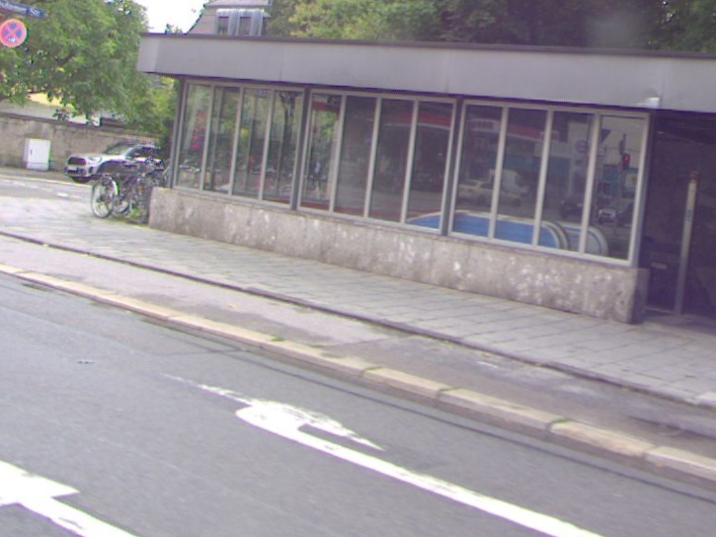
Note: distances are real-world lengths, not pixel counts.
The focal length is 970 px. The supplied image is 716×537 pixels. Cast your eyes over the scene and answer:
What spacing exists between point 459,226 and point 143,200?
657cm

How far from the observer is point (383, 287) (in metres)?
12.3

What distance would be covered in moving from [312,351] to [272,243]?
22.2 feet

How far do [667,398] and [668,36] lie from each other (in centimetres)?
1055

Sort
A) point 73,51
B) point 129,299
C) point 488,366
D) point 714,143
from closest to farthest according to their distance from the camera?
point 488,366
point 129,299
point 714,143
point 73,51

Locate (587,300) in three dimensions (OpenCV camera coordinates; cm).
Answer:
(272, 38, 1135)

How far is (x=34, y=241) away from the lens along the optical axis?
1423 cm

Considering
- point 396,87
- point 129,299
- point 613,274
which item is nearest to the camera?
point 129,299

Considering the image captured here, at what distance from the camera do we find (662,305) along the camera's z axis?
1331 centimetres

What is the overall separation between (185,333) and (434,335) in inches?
89.6

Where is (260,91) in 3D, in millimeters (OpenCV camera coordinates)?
(-1663, -3023, 17730)

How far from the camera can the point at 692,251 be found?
1247cm

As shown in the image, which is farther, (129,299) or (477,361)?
(129,299)

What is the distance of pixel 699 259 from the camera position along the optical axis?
47.4ft

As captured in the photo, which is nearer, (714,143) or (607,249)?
(607,249)

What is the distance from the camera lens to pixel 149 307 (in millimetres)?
9931

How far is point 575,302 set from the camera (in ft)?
37.6

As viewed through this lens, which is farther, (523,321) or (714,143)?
(714,143)

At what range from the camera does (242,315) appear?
390 inches

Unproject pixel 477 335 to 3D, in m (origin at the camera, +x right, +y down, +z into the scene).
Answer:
(1.19, 0.63, 9.60)

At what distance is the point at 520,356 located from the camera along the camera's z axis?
29.2ft

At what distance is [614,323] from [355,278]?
3.60m

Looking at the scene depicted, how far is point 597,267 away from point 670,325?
108 centimetres
